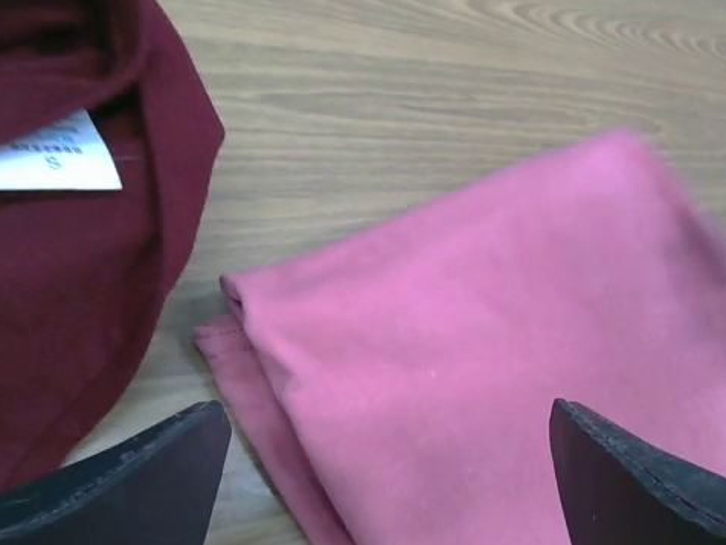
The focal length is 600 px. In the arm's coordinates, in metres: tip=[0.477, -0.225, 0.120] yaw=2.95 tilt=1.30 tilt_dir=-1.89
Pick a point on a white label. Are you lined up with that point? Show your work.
White label: at (49, 156)
Where the gripper would land if it went straight down: (308, 463)
Error right in the picture ≈ -0.087 m
Error up in the picture ≈ 0.058 m
Picture right, in the arm's axes = (cos(yaw), sin(yaw)) = (cos(2.95), sin(2.95)) = (-0.982, 0.190)
Picture up, in the arm's axes = (-sin(yaw), cos(yaw)) = (-0.190, -0.982)
Move = error right × picture right + error up × picture up = -0.087 × (-0.982, 0.190) + 0.058 × (-0.190, -0.982) = (0.074, -0.073) m
New position = tip + move = (0.477, -0.225) + (0.074, -0.073) = (0.551, -0.298) m
Length of the move = √(0.074² + (-0.073)²) = 0.104 m
Lined up (within 0.02 m)? 0.104 ≥ 0.02, so no
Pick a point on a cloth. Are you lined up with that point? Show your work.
Cloth: at (530, 370)
Where the gripper would land if it went straight down: (308, 463)
Error right in the picture ≈ 0.099 m
Error up in the picture ≈ 0.049 m
Picture right, in the arm's axes = (cos(yaw), sin(yaw)) = (cos(2.95), sin(2.95)) = (-0.982, 0.190)
Picture up, in the arm's axes = (-sin(yaw), cos(yaw)) = (-0.190, -0.982)
Move = error right × picture right + error up × picture up = 0.099 × (-0.982, 0.190) + 0.049 × (-0.190, -0.982) = (-0.107, -0.029) m
New position = tip + move = (0.477, -0.225) + (-0.107, -0.029) = (0.370, -0.254) m
Length of the move = √((-0.107)² + (-0.029)²) = 0.111 m
Lined up (within 0.02 m)? 0.111 ≥ 0.02, so no
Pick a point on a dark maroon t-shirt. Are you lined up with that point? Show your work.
Dark maroon t-shirt: at (26, 263)
Where the gripper would land if it went straight down: (308, 463)
Error right in the picture ≈ -0.088 m
Error up in the picture ≈ 0.033 m
Picture right, in the arm's axes = (cos(yaw), sin(yaw)) = (cos(2.95), sin(2.95)) = (-0.982, 0.190)
Picture up, in the arm's axes = (-sin(yaw), cos(yaw)) = (-0.190, -0.982)
Move = error right × picture right + error up × picture up = -0.088 × (-0.982, 0.190) + 0.033 × (-0.190, -0.982) = (0.080, -0.049) m
New position = tip + move = (0.477, -0.225) + (0.080, -0.049) = (0.557, -0.274) m
Length of the move = √(0.080² + (-0.049)²) = 0.094 m
Lined up (within 0.02 m)? 0.094 ≥ 0.02, so no
